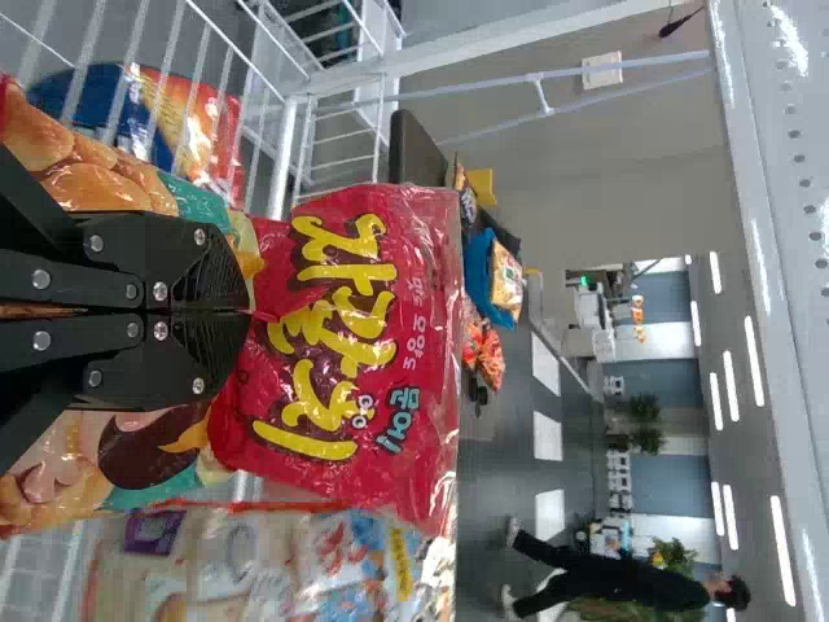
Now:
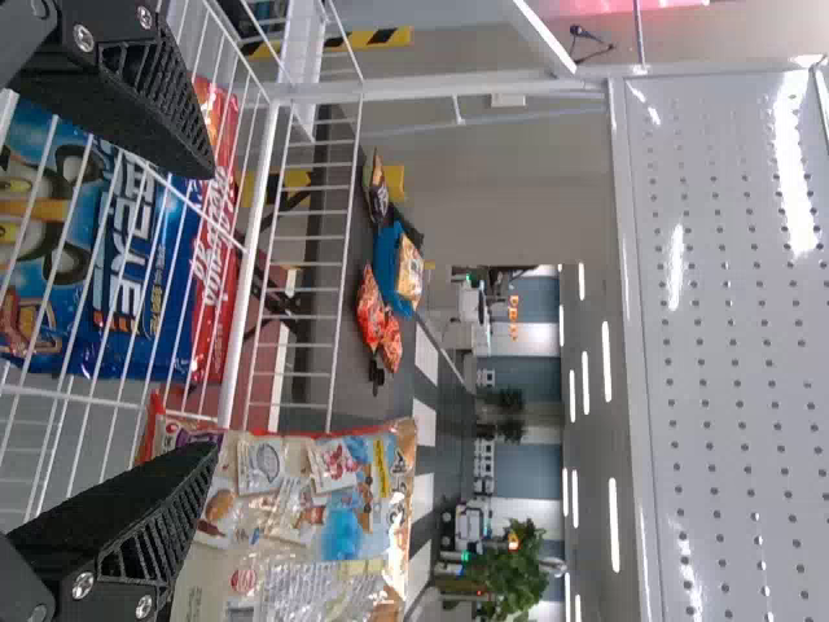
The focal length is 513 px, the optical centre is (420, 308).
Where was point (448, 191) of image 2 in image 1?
[543, 188]
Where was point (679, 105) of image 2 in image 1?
out of view
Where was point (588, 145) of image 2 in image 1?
[703, 113]
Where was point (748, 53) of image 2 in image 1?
out of view
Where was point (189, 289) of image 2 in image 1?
hidden
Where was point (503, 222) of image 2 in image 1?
[609, 215]
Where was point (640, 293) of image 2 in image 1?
[782, 280]
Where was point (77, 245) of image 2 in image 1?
hidden
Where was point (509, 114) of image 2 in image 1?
[603, 94]
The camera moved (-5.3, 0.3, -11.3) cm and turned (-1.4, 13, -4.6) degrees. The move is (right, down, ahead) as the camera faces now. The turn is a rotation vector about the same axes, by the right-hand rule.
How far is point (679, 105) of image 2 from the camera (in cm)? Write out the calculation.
In image 1: out of view, so can't triangulate
Depth by eye ≈ 46.3 cm
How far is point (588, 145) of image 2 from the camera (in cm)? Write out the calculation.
In image 1: (703, 113)
Lens distortion: small
With the camera's turn undone = (703, 113) rotated by (1.4, -13, 4.6) degrees = (581, 134)
Disparity in y = 134 − 145 = -11 px
Pixels from centre = 134 − 308 = -174 px
Depth = (focal length × move down − pixels from centre × move ahead) ÷ disparity = (513 × 0.3 − (-174) × (-11.3)) ÷ (-11) = (153.9 − 1966.2) ÷ (-11) = -1812.3 ÷ (-11) = 164.8 cm
